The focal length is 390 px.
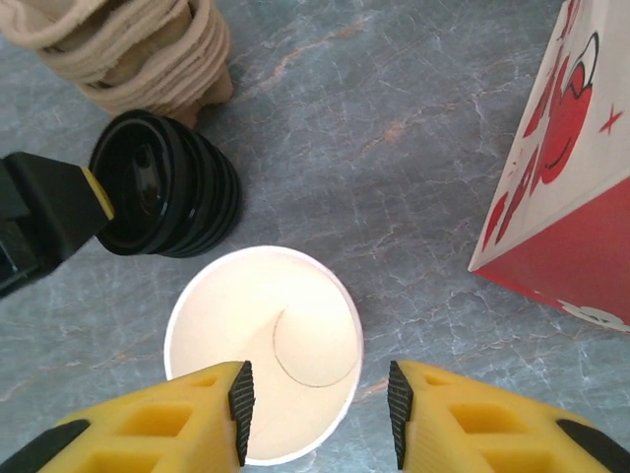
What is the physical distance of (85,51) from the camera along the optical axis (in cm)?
21.1

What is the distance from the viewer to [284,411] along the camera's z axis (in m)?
0.201

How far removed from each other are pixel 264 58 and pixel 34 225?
22.3 centimetres

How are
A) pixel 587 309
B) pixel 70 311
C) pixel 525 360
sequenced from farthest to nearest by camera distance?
pixel 70 311 > pixel 525 360 > pixel 587 309

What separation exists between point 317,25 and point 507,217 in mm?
232

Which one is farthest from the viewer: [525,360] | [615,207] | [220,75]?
[220,75]

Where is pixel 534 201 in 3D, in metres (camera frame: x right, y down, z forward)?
(0.080, -0.012, 0.142)

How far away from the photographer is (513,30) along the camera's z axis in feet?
0.923

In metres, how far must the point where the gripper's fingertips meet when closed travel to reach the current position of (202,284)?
0.099

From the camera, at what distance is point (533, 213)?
0.454ft

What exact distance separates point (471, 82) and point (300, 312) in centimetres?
20.7

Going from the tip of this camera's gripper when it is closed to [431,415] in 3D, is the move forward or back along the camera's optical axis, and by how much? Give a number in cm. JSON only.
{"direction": "back", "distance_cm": 2.9}

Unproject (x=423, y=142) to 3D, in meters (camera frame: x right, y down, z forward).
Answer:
(0.076, -0.066, 0.278)

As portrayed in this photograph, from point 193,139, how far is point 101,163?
0.063 meters

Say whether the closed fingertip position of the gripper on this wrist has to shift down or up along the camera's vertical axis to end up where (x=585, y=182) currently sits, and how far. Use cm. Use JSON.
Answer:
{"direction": "up", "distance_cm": 4.8}

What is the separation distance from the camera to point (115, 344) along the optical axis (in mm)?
299

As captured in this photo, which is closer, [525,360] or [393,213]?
[525,360]

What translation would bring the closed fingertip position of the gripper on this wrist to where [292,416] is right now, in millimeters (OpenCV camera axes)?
(-14, 57, 100)

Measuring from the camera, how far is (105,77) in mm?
232

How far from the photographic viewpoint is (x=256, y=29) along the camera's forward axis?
0.335m

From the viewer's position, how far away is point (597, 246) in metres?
0.113

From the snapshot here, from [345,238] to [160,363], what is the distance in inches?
6.54

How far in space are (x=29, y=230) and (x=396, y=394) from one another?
18.1 cm

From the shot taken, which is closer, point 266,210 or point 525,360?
point 525,360

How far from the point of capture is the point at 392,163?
28.0 centimetres

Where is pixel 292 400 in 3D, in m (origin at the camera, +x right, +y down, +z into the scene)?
(-0.015, 0.097, 0.223)

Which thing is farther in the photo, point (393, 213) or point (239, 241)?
point (239, 241)
